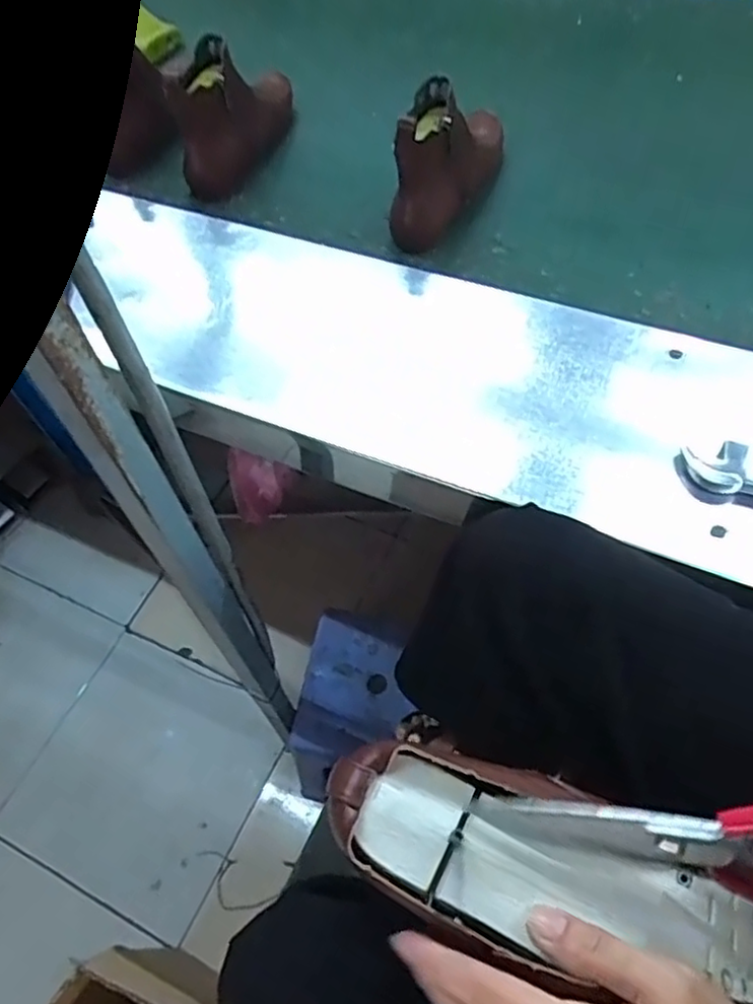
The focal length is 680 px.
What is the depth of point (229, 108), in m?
0.788
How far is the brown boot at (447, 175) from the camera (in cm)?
74.4
